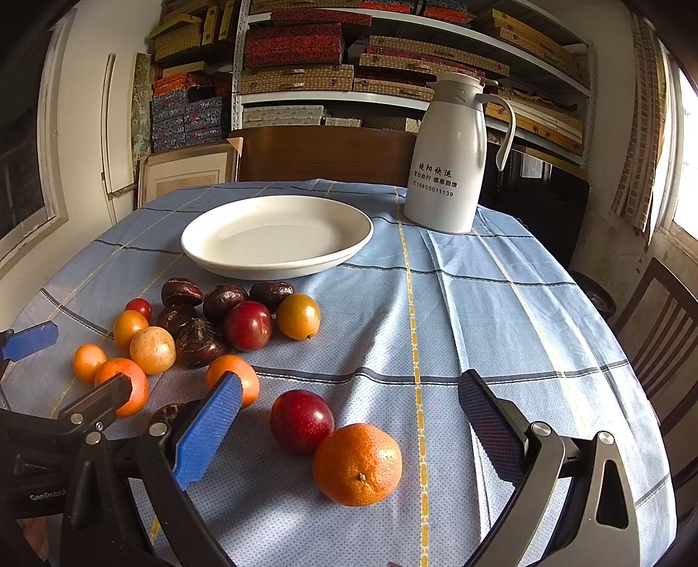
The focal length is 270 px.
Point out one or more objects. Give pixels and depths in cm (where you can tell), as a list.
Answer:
- red plum (302, 419): 13.4 cm
- empty white plate (277, 233): 37.6 cm
- wooden chair (658, 322)
- white thermos jug (449, 157): 38.0 cm

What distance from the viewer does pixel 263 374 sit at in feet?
0.628

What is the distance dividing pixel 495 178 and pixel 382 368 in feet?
4.118

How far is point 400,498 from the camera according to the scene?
0.404 feet

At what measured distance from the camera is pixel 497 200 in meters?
1.107

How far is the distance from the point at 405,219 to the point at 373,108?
0.967m

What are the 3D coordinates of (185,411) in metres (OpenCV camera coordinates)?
(-0.058, 0.040, 0.075)

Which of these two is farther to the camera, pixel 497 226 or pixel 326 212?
pixel 497 226

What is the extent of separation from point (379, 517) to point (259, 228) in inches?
15.58

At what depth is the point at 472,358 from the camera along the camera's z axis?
218 millimetres

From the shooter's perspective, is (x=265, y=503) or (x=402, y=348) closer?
(x=265, y=503)

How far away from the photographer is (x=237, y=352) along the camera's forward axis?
0.204 metres

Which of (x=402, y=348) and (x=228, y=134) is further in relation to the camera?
(x=228, y=134)

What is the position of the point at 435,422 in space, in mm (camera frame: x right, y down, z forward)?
(59, 88, 167)

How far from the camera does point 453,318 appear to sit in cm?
26.1

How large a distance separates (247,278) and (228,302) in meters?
0.059

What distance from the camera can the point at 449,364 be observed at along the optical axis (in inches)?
8.35

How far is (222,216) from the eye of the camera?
0.377m
